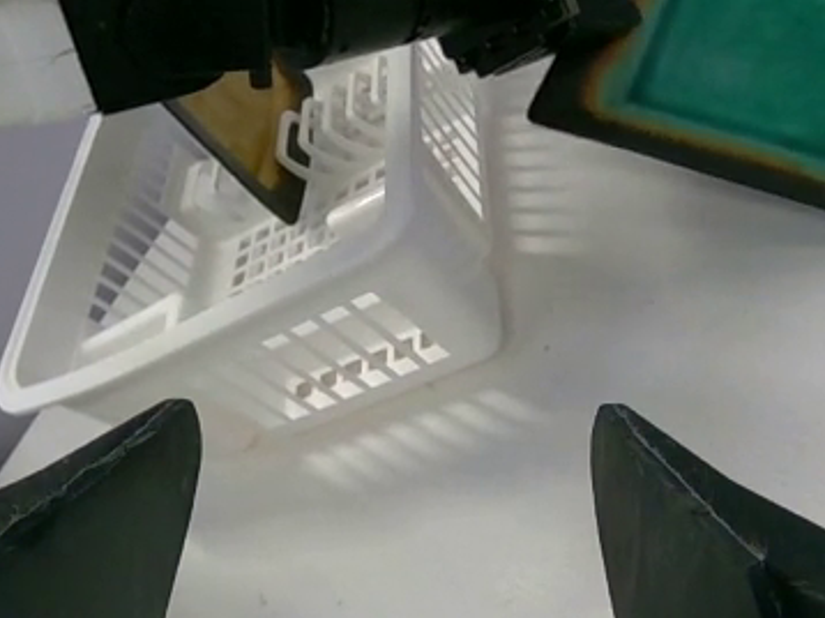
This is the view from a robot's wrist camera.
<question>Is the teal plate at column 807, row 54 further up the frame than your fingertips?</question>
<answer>yes</answer>
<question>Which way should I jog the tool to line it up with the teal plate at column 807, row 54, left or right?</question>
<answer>right</answer>
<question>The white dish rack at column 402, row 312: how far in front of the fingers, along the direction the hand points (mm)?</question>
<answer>212 mm</answer>
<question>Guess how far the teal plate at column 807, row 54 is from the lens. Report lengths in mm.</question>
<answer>453 mm</answer>
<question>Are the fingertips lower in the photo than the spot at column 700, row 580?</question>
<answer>no</answer>
